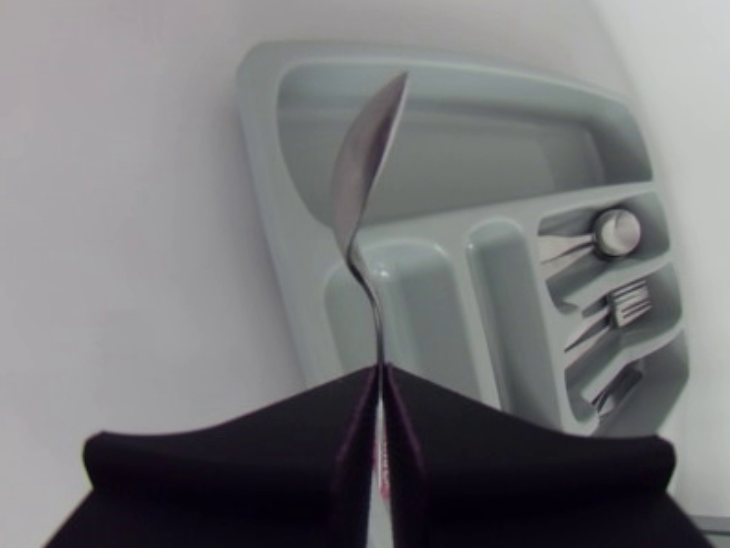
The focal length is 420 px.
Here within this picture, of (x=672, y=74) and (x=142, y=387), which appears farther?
(x=672, y=74)

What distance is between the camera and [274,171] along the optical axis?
142 millimetres

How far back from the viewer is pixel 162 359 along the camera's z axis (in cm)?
14.3

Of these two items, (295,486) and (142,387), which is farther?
(142,387)

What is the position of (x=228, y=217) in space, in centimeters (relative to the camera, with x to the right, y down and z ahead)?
(-5.6, -2.3, 16.5)

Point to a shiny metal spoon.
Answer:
(363, 175)

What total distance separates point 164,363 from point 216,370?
0.021 m

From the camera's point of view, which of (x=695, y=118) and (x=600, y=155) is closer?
(x=600, y=155)

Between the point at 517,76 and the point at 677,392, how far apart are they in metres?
0.309

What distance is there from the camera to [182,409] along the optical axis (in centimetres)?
14.3

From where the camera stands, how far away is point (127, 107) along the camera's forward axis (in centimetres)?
14.5

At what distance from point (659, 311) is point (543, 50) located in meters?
0.281

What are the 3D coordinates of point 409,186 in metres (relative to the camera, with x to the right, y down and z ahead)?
(0.023, -0.046, 0.217)

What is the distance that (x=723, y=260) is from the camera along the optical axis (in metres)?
0.470

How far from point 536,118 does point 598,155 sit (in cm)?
10.8

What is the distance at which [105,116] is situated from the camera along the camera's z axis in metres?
0.139

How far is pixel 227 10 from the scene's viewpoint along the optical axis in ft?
0.569

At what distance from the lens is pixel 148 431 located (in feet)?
0.443
